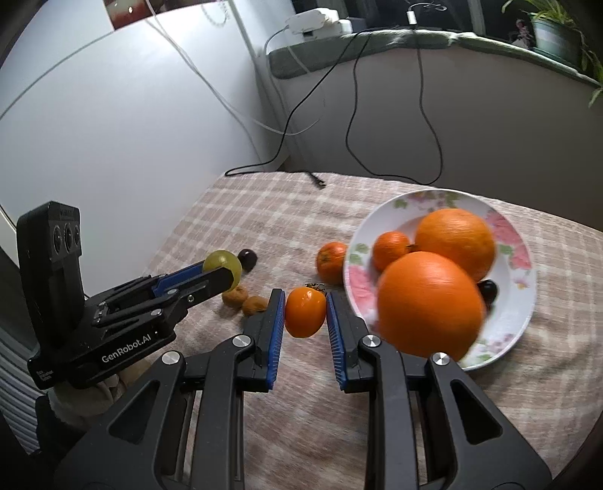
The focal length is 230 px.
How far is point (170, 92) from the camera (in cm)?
32.2
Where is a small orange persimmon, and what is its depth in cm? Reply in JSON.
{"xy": [304, 311], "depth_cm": 11.6}
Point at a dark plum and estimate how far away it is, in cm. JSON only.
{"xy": [489, 291], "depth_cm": 14.0}
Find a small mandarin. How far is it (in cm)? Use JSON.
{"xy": [391, 250], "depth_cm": 17.8}
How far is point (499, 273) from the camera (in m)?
0.152
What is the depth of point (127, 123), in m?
0.271
